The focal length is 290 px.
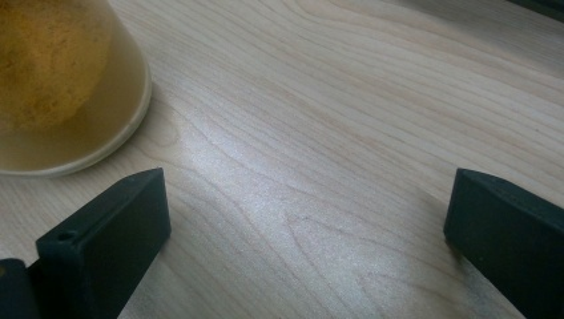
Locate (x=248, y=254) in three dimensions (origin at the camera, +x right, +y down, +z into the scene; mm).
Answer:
(-11, 32, 99)

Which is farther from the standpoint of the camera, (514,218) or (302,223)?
(302,223)

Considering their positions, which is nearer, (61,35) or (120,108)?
(61,35)

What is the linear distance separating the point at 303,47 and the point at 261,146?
61 millimetres

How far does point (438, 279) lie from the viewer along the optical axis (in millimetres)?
94

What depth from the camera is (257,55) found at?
14.2 cm

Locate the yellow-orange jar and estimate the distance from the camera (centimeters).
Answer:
(59,85), 8.7 centimeters

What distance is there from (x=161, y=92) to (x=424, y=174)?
0.386 feet

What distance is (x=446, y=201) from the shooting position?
10.7 centimetres

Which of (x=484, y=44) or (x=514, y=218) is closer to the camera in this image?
(x=514, y=218)

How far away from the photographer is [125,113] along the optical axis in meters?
0.110

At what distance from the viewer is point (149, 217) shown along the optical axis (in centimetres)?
7.4

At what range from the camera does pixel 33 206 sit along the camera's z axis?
0.107 meters

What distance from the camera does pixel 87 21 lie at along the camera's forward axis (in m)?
0.089

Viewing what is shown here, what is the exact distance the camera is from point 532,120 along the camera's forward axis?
12.4 cm

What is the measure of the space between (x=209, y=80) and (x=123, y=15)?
0.233ft

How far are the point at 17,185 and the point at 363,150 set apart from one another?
0.136 meters

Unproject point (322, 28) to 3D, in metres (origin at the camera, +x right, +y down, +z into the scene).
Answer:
(0.022, -0.069, 0.151)
